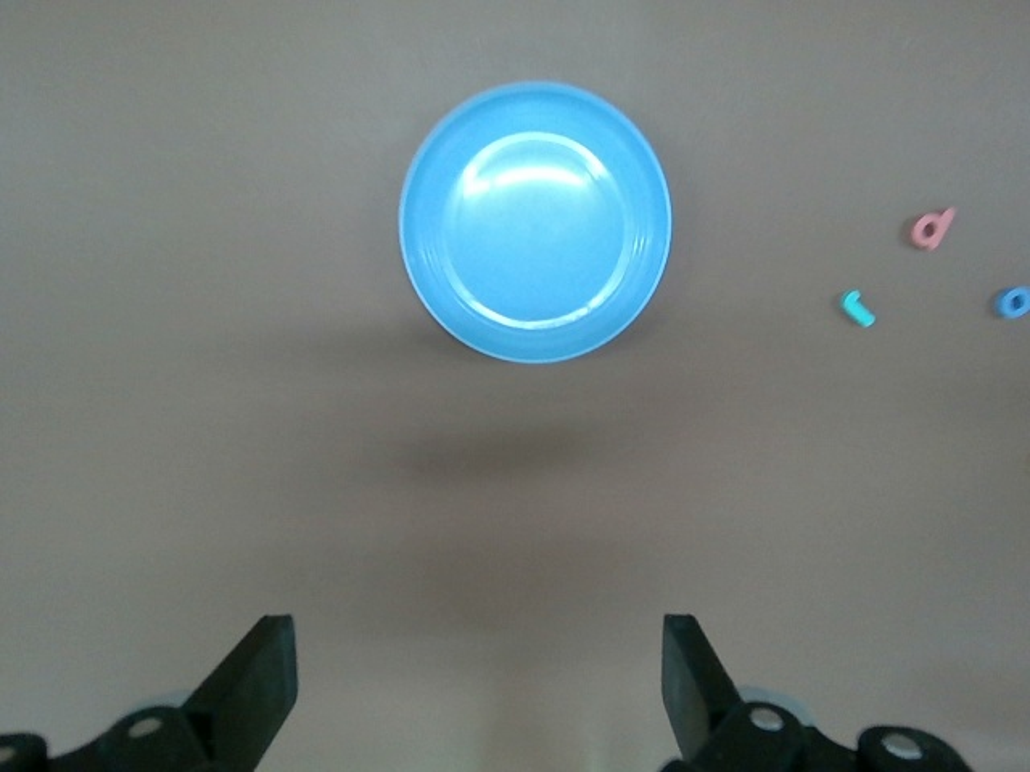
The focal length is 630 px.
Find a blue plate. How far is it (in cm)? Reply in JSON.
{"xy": [538, 213], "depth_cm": 46.4}
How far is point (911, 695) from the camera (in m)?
0.612
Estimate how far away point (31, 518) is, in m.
0.519
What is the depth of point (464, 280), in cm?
47.4
